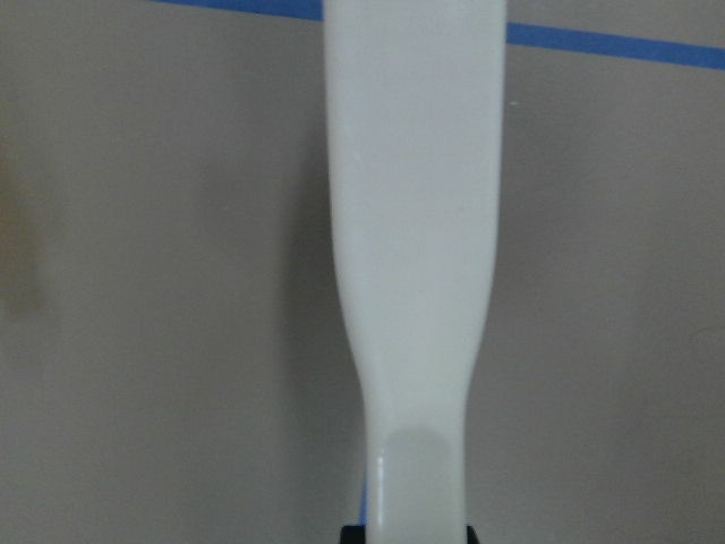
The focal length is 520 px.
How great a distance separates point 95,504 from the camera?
304mm

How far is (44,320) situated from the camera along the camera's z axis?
292 millimetres

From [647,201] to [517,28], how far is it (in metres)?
0.109

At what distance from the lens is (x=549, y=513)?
290mm

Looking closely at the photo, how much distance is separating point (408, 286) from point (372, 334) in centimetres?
1.4

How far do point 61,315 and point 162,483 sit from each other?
4.37 inches

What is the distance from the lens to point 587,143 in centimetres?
26.5

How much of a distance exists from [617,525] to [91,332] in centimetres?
31.1

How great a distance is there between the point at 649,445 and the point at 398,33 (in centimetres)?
26.8

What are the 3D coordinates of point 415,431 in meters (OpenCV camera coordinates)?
(0.012, 0.038, 0.124)

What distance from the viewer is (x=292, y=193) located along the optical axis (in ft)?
0.907

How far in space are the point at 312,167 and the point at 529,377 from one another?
16.1cm

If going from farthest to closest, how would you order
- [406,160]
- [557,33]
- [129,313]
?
1. [129,313]
2. [557,33]
3. [406,160]

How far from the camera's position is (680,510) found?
286 millimetres

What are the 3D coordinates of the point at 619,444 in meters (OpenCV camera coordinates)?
(0.138, 0.094, 0.283)

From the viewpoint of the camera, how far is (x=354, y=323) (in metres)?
0.124

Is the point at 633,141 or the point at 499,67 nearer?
the point at 499,67

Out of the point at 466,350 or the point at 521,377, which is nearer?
the point at 466,350

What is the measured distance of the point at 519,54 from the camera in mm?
262

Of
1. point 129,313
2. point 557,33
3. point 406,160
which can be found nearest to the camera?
point 406,160

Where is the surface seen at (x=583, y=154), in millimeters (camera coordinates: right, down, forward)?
(112, -59, 266)

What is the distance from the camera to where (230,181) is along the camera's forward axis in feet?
0.913
